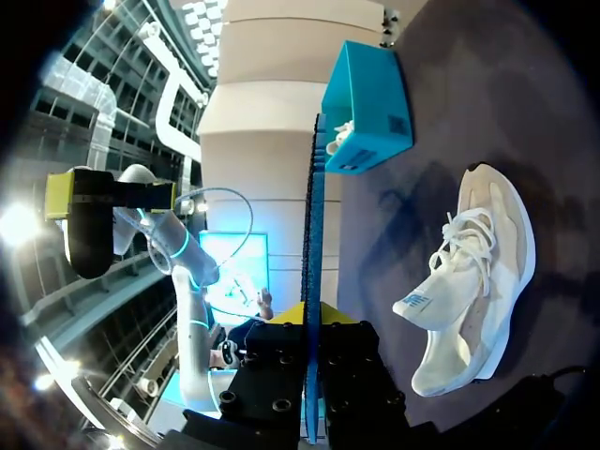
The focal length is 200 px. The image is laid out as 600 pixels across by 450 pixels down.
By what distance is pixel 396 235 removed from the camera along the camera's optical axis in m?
0.452

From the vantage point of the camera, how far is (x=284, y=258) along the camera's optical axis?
6.901 feet

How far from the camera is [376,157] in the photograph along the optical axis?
479 mm

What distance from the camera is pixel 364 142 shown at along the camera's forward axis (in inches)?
15.09

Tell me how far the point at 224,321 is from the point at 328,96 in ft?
7.046

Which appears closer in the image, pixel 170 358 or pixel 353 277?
pixel 353 277

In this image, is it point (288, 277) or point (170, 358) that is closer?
point (288, 277)

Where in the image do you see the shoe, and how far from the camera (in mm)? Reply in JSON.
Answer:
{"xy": [478, 272], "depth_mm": 129}

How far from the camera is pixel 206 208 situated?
185.7 cm

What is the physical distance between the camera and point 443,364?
0.160 m

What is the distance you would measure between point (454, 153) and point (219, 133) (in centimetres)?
176.9

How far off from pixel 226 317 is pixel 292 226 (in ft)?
3.974

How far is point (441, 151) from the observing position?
277 mm

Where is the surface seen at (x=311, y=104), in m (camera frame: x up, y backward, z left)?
(1.213, -1.619, 0.014)

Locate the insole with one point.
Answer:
(314, 263)

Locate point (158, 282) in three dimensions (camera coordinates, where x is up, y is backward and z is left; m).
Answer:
(-1.683, -4.806, 5.006)

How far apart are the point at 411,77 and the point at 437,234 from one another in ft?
1.181

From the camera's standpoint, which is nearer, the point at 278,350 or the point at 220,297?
the point at 278,350

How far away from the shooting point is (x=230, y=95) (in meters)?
1.529
